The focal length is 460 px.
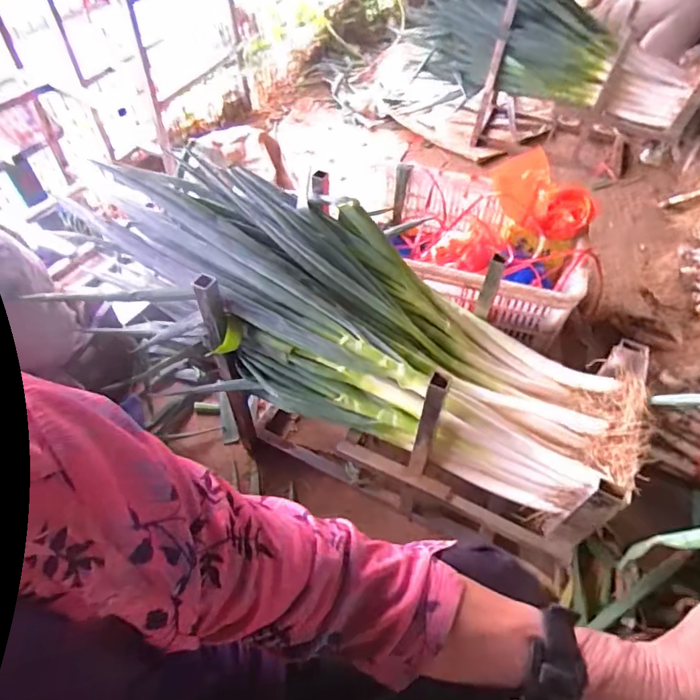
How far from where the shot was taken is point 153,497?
235 millimetres

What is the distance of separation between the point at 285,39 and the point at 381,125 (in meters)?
0.612

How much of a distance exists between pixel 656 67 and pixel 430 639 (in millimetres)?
1745

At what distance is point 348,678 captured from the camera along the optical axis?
0.496 metres

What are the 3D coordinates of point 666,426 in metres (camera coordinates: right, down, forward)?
(0.639, 0.154, 0.925)

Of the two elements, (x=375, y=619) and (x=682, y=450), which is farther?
(x=682, y=450)

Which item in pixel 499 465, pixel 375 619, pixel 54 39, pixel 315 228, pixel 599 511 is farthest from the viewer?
pixel 54 39

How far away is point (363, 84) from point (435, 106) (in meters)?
0.474

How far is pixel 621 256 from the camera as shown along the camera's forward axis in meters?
1.393

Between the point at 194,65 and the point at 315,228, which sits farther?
the point at 194,65

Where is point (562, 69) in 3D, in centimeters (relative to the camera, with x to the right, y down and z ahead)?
(65.0, -86.0, 140.3)

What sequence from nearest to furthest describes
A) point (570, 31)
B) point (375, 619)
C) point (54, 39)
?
point (375, 619) → point (54, 39) → point (570, 31)

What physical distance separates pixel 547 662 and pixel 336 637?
0.150m

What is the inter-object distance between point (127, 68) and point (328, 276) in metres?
0.988

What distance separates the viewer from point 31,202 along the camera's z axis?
107.5 centimetres

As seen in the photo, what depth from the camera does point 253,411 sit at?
41.20 inches

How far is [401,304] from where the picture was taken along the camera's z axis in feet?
2.536

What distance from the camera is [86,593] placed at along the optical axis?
19.9 centimetres

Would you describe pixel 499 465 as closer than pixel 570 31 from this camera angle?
Yes

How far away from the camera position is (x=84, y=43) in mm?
1226

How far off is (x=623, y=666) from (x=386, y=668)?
166 mm

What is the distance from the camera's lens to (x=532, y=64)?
143.7 centimetres

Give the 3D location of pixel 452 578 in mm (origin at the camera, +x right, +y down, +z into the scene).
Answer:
(80, 178, 355)
